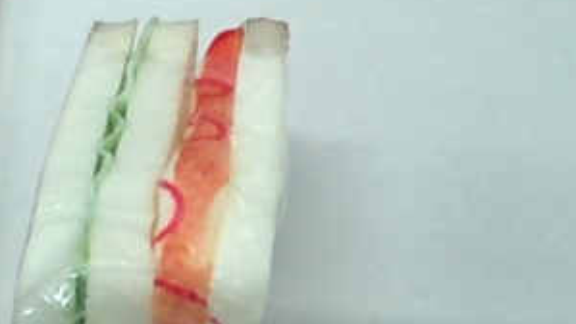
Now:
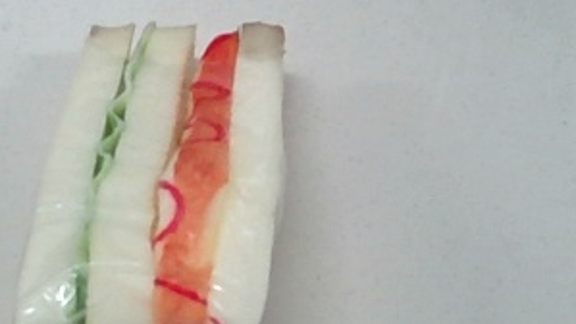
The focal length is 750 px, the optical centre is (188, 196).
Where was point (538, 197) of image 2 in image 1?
[511, 65]
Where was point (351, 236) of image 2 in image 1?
[374, 94]
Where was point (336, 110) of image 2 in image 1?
[363, 2]
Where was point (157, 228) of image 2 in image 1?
moved
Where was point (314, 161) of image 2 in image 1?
[347, 39]
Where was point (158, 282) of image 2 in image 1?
moved
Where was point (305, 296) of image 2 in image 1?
[340, 138]
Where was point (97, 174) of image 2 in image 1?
moved
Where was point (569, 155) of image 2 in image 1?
[534, 33]
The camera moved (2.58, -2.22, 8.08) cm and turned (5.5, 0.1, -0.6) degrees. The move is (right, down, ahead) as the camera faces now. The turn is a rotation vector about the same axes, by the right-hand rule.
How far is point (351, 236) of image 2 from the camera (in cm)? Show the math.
In image 1: (374, 94)
Lens distortion: small
Without the rotation = (374, 94) rotated by (-5.5, -0.1, 0.6) degrees = (372, 169)
Shift in y = 169 - 236 = -67 px
Pixels from centre = 169 - 196 = -27 px
Depth = (focal length × move down - pixels from centre × move ahead) / shift = (750 × (-2.22) - (-27) × 8.08) / (-67) = (-1665 - (-218.16)) / (-67) = -1446.84 / (-67) = 21.6 cm
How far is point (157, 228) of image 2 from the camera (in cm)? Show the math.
In image 1: it moved, so can't triangulate
Estimated depth ≈ 13.5 cm
